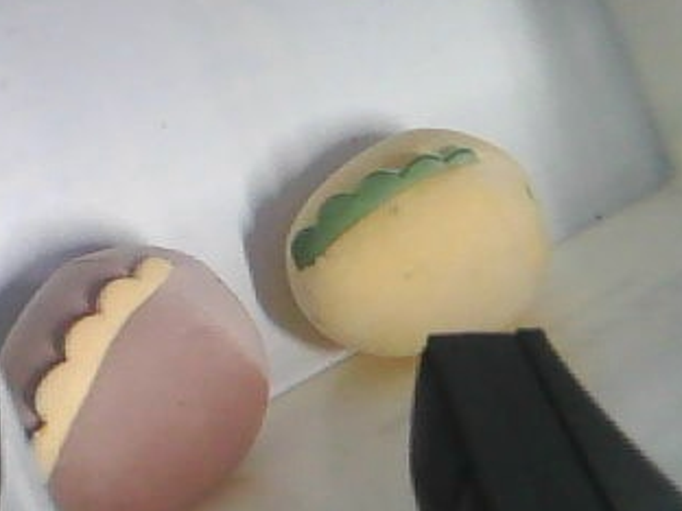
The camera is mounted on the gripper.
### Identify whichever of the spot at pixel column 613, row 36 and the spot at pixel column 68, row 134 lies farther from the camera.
the spot at pixel column 613, row 36

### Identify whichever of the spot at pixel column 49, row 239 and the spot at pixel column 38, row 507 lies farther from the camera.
the spot at pixel column 49, row 239

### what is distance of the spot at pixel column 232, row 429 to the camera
31.5 cm

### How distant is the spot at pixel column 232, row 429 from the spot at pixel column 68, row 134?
11.9 cm

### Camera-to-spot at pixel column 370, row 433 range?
32.5 cm

